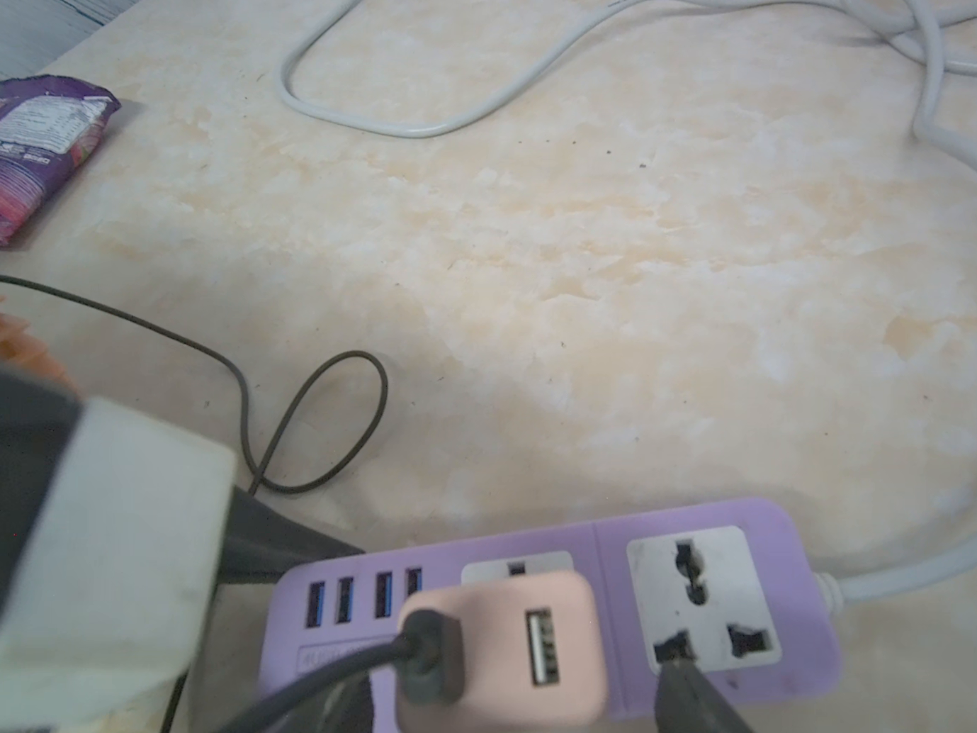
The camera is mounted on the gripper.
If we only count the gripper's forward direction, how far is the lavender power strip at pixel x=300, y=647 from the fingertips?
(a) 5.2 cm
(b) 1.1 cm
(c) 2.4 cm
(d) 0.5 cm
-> (c)
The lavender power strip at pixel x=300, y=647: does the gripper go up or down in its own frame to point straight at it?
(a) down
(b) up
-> (a)
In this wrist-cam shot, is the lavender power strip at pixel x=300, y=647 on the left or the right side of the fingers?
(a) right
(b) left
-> (b)
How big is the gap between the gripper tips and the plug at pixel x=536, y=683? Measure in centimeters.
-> 1.1 cm
